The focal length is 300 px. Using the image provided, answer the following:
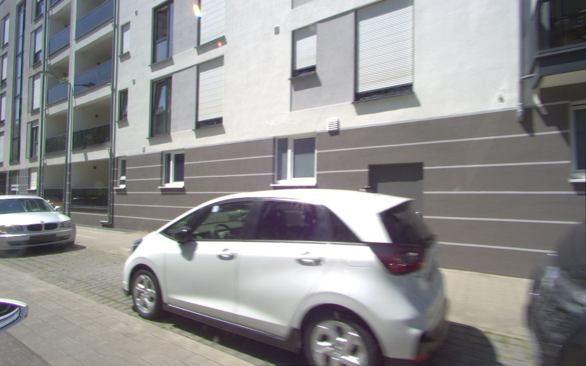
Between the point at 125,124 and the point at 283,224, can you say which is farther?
the point at 125,124

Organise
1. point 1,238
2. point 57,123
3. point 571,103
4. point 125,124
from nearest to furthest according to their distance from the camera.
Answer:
point 571,103, point 1,238, point 125,124, point 57,123

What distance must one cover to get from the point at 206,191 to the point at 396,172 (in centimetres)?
619

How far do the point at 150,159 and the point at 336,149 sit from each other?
8.00 metres

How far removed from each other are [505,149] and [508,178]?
0.54 meters

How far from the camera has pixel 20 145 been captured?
2035cm

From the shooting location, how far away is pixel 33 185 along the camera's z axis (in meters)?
18.8

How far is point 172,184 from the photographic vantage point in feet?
37.0

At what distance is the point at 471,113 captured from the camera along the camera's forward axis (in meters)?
5.94

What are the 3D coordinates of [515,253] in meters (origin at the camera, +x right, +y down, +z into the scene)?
(4.07, 1.15, 5.50)

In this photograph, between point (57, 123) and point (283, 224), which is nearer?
point (283, 224)

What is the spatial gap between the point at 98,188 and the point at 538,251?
639 inches

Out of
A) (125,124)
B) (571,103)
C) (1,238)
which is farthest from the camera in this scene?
(125,124)

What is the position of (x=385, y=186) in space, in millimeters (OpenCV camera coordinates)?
(2125, -37, 6951)

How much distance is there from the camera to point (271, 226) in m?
3.08

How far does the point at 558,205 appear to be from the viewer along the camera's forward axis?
5217 millimetres

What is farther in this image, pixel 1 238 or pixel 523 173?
pixel 1 238

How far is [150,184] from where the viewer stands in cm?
1181

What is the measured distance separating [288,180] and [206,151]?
3.44 metres

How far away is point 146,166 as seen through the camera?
473 inches

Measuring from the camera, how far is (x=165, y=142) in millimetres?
11405

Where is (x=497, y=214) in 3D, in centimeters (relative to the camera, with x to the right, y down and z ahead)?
(387, 47, 566)

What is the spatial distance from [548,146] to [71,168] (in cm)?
1926
